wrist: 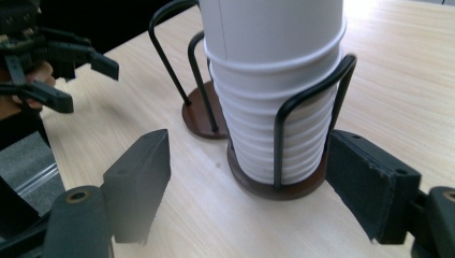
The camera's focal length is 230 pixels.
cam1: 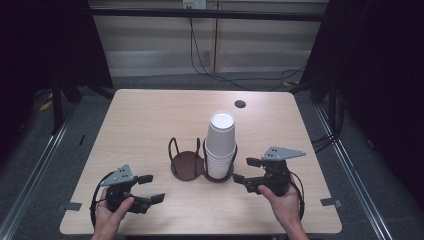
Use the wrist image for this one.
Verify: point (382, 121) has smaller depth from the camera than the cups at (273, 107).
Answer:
no
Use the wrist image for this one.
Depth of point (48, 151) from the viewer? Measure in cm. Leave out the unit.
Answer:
132.4
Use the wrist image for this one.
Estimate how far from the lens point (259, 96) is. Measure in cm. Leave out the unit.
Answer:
13.4
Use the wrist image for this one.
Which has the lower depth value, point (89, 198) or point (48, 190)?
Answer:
point (89, 198)
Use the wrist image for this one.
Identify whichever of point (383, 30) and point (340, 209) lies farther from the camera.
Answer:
point (383, 30)
